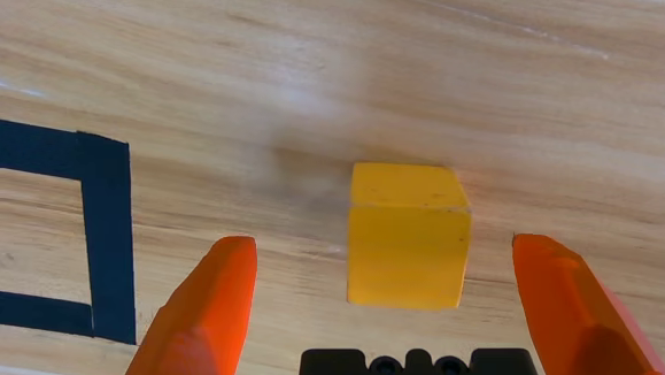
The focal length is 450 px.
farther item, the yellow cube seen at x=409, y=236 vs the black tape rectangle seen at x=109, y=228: the black tape rectangle
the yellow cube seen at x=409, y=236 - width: 39 mm
